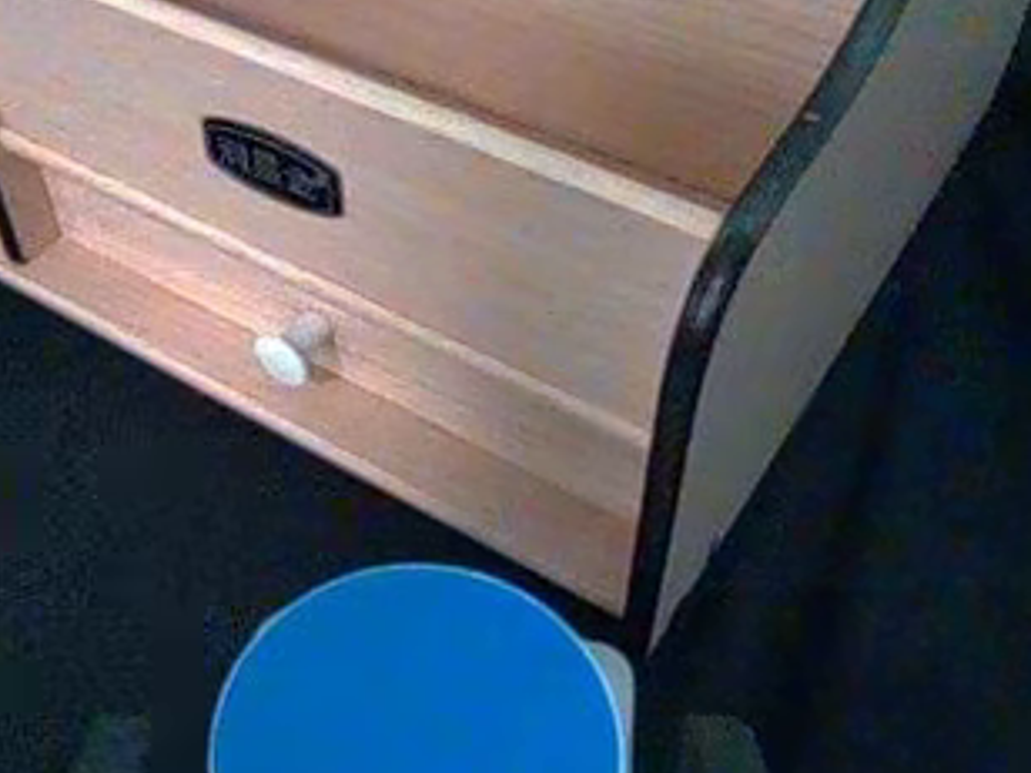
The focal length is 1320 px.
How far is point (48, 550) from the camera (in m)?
0.261
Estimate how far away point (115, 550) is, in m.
0.260
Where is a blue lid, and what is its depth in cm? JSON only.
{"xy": [413, 747], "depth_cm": 16.8}
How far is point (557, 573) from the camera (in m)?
0.242
